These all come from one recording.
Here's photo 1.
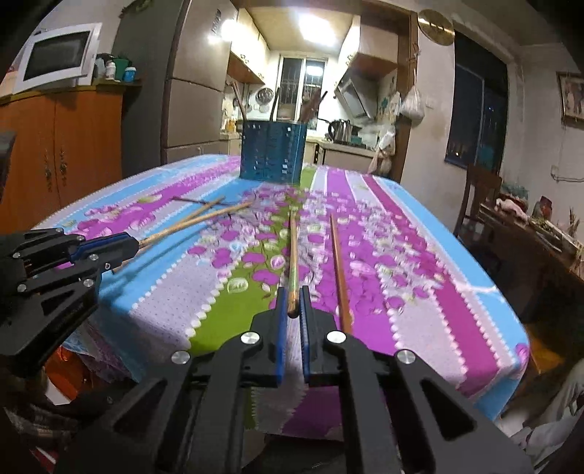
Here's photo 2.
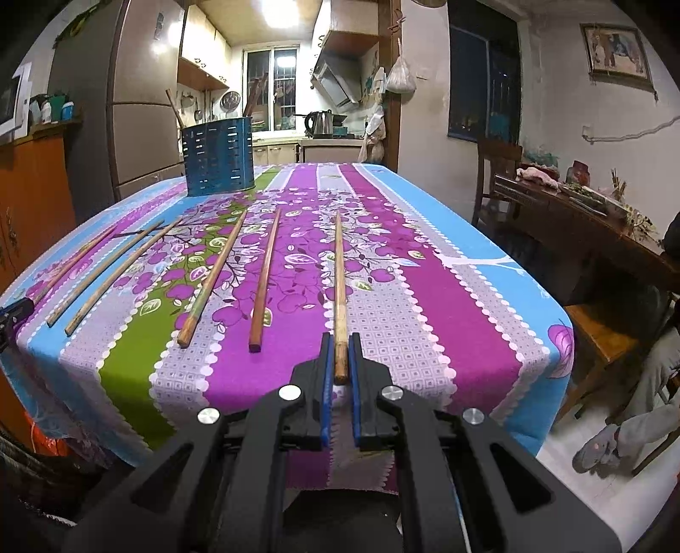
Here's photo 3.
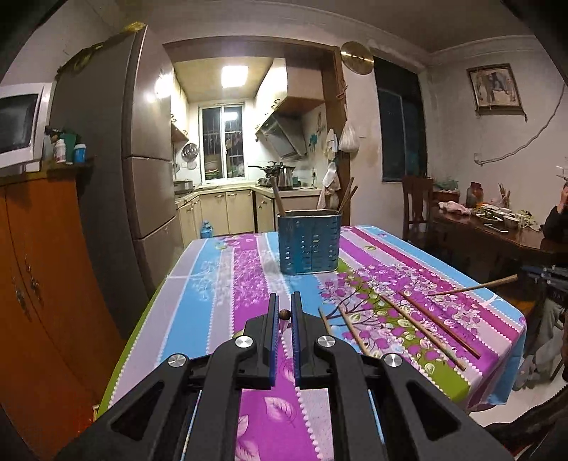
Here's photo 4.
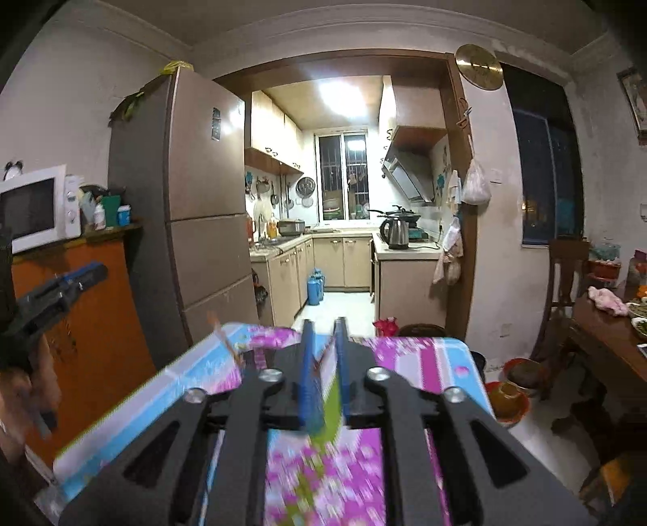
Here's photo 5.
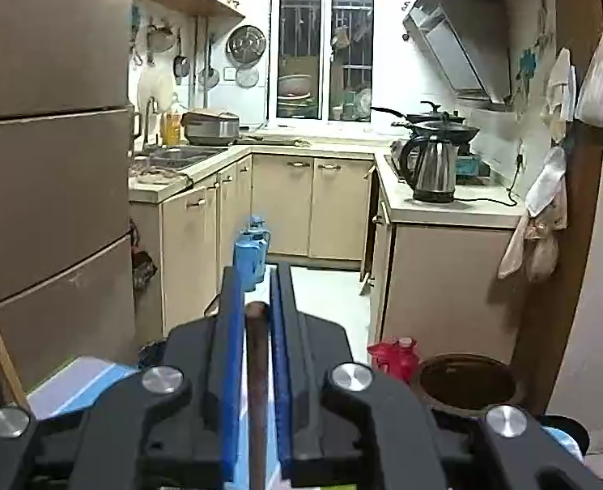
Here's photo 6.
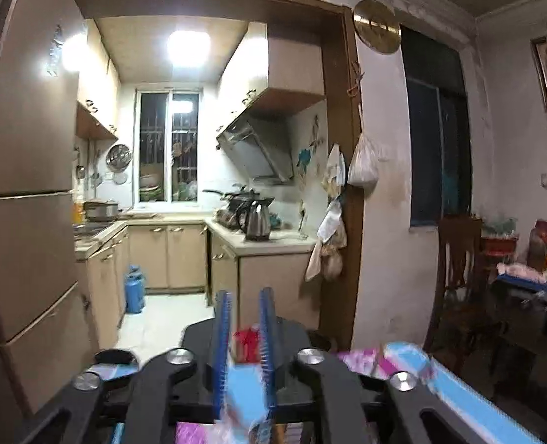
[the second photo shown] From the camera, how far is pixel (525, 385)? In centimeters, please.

12.4 cm

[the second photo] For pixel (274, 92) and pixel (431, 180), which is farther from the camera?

pixel (274, 92)

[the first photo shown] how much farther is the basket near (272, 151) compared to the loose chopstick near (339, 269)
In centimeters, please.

24.4 cm

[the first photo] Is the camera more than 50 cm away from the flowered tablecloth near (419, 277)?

no

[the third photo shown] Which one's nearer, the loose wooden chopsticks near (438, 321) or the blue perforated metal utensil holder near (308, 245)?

the loose wooden chopsticks

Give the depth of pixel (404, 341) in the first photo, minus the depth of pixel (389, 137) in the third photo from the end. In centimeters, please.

-171.4 cm

